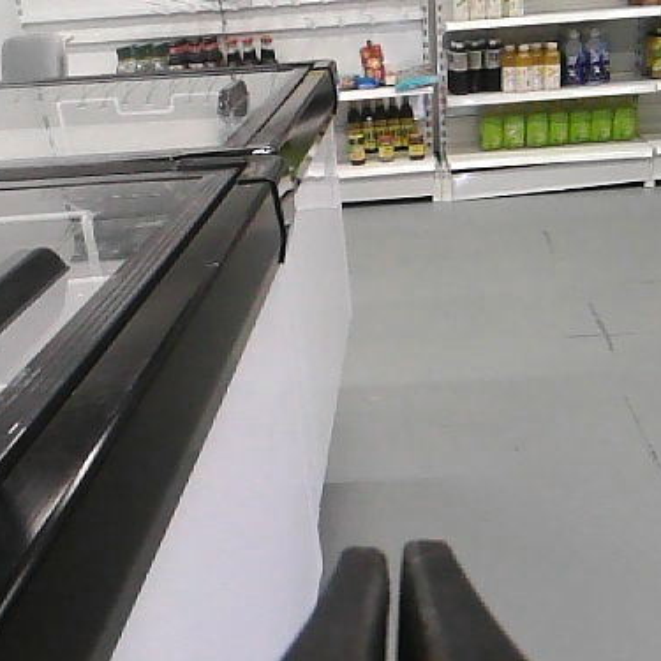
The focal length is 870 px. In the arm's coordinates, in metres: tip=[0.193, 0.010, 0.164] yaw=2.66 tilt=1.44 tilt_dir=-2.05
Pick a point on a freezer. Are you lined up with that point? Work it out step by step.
Freezer: at (117, 353)
Going straight down, the gripper lands: below the image
Offset right in the image ≈ -0.145 m
Offset up in the image ≈ 0.327 m
Image right, in the arm's axes = (cos(yaw), sin(yaw)) = (cos(2.66), sin(2.66)) = (-0.886, 0.463)
Image up, in the arm's axes = (-sin(yaw), cos(yaw)) = (-0.463, -0.886)
Move = offset right × image right + offset up × image up = -0.145 × (-0.886, 0.463) + 0.327 × (-0.463, -0.886) = (-0.023, -0.357) m
Goal = tip + move = (0.193, 0.010) + (-0.023, -0.357) = (0.170, -0.347) m
Distance to move = √((-0.023)² + (-0.357)²) = 0.358 m
Lined up (within 0.02 m)? 0.358 ≥ 0.02, so no
